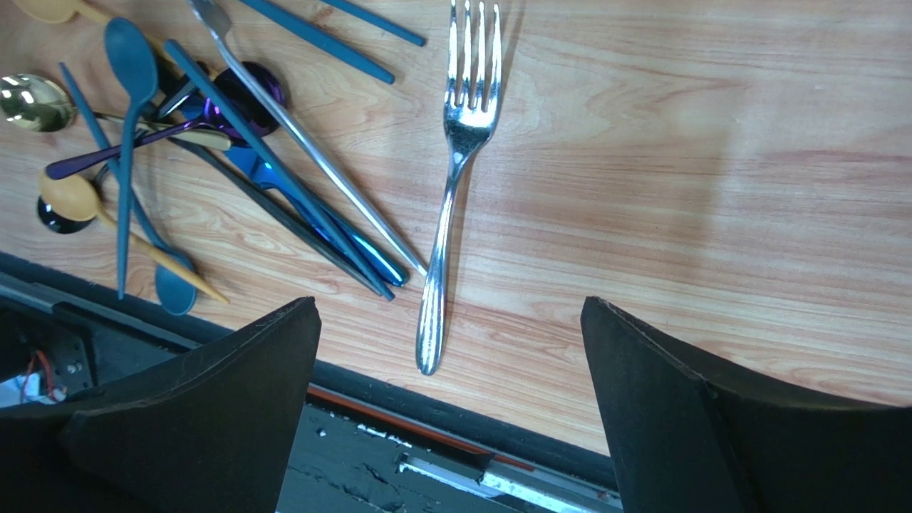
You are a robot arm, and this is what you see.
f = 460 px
How much lateral travel brings the tool tip in line with the teal spoon at (131,58)? No need to be exact. Answer: 19 cm to the left.
Give the horizontal offset in the image from the fingertips to the gold spoon at (36,105). No need to be exact. Answer: 28 cm to the left.
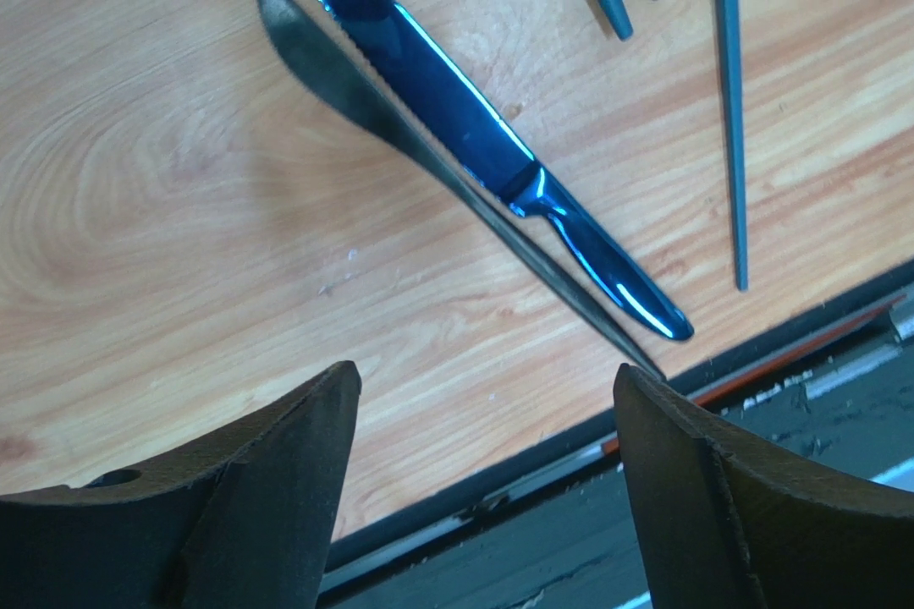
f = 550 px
How much lateral travel brings the tool tip in line with the dark grey knife at (321,64)? No need to be exact. Answer: 5 cm to the left.
